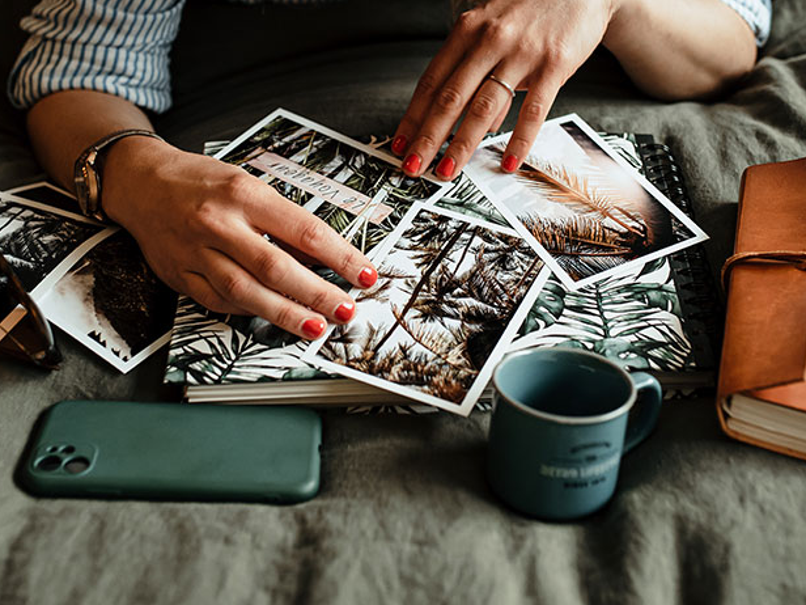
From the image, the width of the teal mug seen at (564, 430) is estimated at 3 inches.
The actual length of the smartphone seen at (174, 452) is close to 6 inches.
